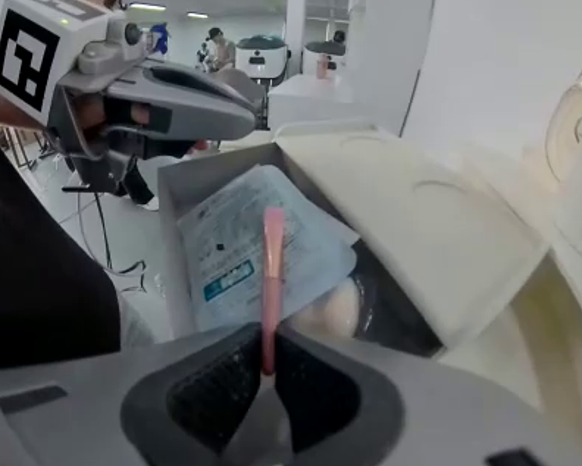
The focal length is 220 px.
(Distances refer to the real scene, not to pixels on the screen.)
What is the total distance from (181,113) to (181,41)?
164.71 inches

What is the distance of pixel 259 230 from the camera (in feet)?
0.54

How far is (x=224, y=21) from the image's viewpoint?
242.2cm

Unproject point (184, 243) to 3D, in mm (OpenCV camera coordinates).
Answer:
(-100, 10, 195)

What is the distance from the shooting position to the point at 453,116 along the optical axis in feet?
1.64

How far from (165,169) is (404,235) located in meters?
0.21

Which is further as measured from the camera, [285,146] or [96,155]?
[285,146]

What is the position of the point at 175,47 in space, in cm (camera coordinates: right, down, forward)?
(-182.0, -299.3, 263.1)

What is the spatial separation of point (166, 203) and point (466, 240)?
0.24 metres

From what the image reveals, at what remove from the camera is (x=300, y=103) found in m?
0.90

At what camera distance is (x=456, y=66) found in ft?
1.51

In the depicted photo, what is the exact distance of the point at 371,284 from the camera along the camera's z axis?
125mm

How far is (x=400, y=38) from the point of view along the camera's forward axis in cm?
61.9

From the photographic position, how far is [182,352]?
7.4cm

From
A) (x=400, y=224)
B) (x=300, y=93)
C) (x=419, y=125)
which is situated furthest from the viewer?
(x=300, y=93)

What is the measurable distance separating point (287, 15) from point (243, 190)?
314.0cm

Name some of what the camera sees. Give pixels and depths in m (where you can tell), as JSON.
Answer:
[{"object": "pale blue sachet", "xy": [253, 244], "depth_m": 0.161}, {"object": "thin pink makeup stick", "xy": [269, 284]}]

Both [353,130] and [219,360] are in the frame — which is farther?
[353,130]
